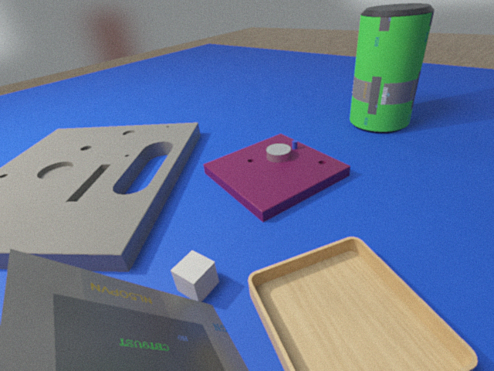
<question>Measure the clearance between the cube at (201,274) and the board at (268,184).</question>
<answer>6.2 cm</answer>
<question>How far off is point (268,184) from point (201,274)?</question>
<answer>10.9 cm</answer>
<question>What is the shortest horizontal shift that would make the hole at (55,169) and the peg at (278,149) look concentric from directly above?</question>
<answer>22.4 cm</answer>
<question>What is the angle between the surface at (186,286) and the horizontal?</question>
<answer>90°</answer>
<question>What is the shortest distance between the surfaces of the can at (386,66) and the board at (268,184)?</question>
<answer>8.1 cm</answer>
